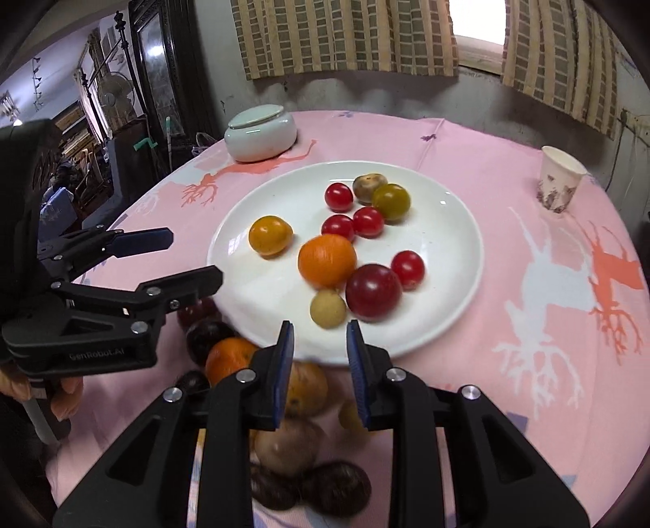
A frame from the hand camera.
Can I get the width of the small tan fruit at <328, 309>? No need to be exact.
The small tan fruit at <328, 309>: about 3 centimetres.

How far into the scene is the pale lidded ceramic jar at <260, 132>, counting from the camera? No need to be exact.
Roughly 38 centimetres.

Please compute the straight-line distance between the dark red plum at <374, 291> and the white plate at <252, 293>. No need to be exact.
I get 11 centimetres.

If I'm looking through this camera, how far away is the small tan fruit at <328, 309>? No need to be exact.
The depth is 17 centimetres.

